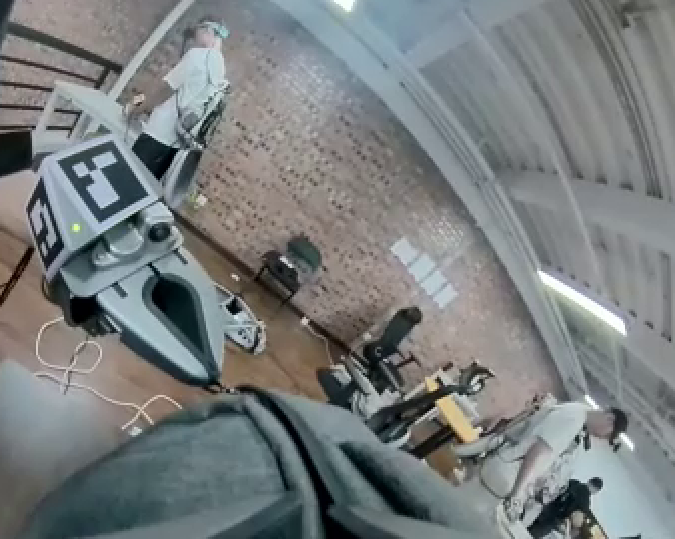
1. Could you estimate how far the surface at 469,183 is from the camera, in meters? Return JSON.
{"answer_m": 3.44}
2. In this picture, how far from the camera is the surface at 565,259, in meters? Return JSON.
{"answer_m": 3.27}
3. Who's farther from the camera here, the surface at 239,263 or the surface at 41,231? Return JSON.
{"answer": "surface at 239,263"}
